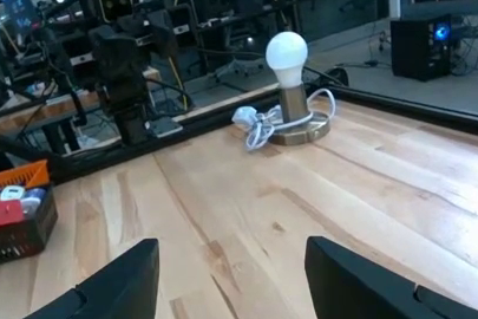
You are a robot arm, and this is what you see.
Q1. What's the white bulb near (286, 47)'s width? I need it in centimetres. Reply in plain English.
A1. I'd estimate 5.8 centimetres.

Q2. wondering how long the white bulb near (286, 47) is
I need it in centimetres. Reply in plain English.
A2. Around 8.1 centimetres long.

